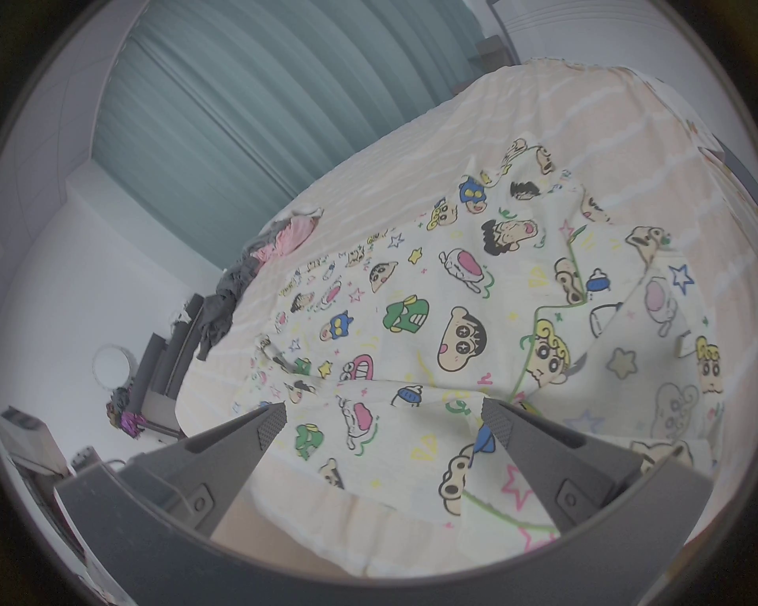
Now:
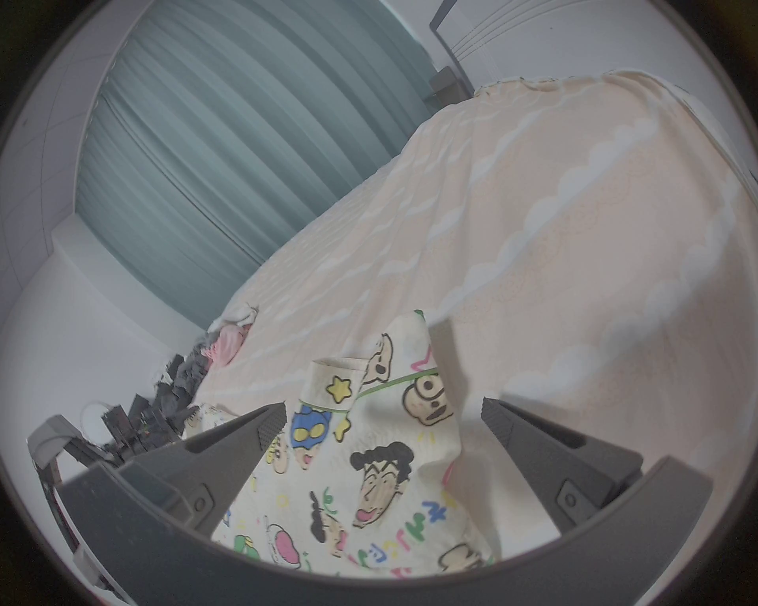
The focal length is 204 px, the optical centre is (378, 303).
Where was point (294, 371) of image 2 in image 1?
[416, 201]
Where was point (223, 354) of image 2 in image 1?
[295, 236]
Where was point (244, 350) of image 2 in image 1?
[322, 230]
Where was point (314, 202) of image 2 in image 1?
[352, 136]
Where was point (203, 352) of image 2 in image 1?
[254, 254]
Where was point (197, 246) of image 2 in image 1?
[227, 179]
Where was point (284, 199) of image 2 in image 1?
[324, 132]
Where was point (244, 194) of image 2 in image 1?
[284, 126]
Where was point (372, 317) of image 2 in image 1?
[487, 157]
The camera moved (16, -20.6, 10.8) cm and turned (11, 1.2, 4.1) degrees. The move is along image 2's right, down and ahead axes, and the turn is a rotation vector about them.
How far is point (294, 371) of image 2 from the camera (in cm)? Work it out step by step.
Same point in image 1: (416, 201)
Lens distortion: too large to triangulate
Estimated depth ≈ 25.4 cm
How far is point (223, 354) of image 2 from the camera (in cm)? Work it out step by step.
Same point in image 1: (295, 236)
Lens distortion: too large to triangulate
Estimated depth ≈ 47.1 cm
